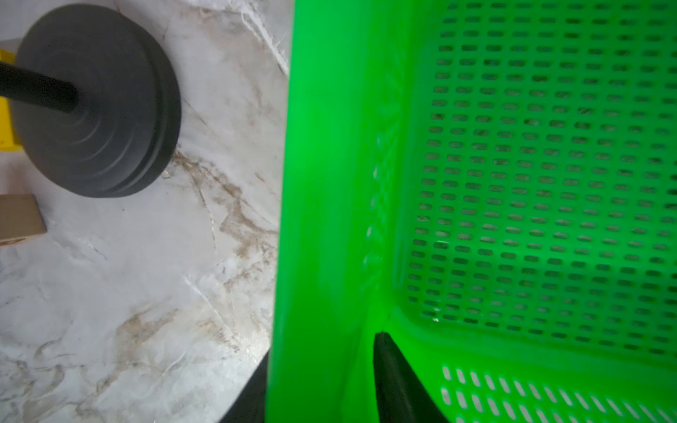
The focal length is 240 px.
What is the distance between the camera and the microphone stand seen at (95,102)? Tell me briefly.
It's roughly 14.0 cm from the lens.

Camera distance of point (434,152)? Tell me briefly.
About 12.7 cm from the camera.

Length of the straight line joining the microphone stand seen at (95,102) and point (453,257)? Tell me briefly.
They're about 22.6 cm apart.

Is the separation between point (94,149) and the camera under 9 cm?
no

